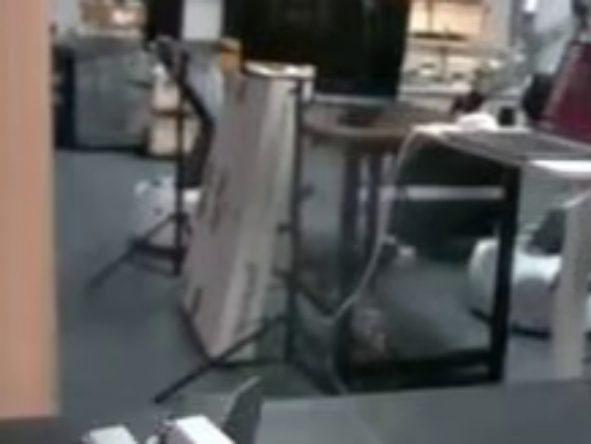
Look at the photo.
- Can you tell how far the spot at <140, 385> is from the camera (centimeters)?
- about 269.0cm
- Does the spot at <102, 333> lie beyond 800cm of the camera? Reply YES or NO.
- NO
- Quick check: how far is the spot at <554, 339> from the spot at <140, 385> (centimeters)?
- about 128.1cm
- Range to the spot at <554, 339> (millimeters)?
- about 1937mm
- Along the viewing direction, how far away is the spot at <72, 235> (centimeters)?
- about 418.8cm
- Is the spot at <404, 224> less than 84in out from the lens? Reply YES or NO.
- NO
